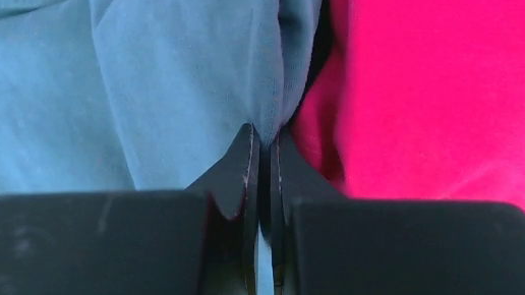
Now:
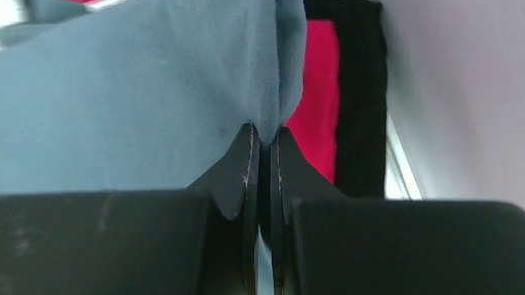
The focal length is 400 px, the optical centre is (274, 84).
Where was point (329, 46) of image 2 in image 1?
out of view
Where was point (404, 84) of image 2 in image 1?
out of view
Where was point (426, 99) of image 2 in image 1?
out of view
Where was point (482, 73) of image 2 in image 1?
out of view
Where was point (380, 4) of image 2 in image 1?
out of view
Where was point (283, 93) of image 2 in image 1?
moved
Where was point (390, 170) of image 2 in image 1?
out of view
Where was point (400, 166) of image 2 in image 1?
out of view
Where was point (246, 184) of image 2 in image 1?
on the gripper
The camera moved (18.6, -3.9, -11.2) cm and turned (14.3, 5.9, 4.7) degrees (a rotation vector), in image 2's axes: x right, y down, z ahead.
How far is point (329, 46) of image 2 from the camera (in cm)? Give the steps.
Same point in image 1: out of view, so can't triangulate
Estimated depth ≈ 28.8 cm
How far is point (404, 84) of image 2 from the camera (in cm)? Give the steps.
Same point in image 1: out of view, so can't triangulate
Estimated depth ≈ 30.1 cm
